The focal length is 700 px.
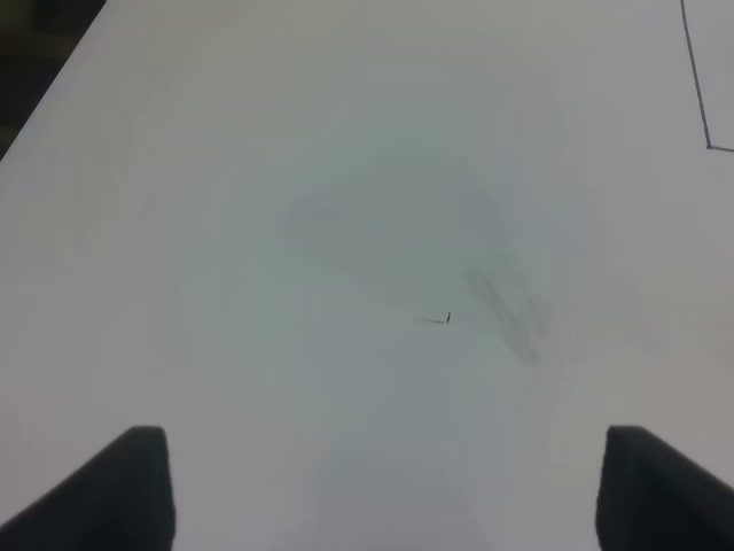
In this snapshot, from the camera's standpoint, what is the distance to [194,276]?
0.412 meters

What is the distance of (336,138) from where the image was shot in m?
0.479

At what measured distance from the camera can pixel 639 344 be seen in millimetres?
396

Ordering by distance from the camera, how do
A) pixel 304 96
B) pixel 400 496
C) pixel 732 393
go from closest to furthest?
1. pixel 400 496
2. pixel 732 393
3. pixel 304 96

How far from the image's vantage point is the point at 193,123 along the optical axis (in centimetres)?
48.3

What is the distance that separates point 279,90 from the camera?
50.5 centimetres

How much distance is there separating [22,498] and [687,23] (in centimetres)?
56.6

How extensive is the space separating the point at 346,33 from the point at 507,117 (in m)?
0.145

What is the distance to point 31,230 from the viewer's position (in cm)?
42.7

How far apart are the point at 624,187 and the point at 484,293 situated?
13.0 centimetres

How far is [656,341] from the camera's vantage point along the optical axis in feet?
1.302

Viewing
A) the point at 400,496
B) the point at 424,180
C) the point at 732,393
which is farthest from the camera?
the point at 424,180

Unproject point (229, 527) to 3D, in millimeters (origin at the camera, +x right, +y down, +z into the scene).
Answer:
(-64, 121, 333)

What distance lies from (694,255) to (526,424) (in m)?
0.161

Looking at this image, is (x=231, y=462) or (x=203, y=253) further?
(x=203, y=253)

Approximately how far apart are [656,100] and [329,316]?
0.971 feet

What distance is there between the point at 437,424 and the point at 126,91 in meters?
0.322

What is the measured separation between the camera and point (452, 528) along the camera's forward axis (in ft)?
1.102

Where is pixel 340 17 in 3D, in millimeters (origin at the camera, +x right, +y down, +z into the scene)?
(-20, -200, 553)

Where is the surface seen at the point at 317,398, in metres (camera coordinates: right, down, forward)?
(-0.026, 0.068, 0.371)

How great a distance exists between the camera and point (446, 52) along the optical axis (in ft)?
1.748

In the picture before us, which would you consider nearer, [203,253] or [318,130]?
[203,253]

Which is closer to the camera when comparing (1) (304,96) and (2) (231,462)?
(2) (231,462)
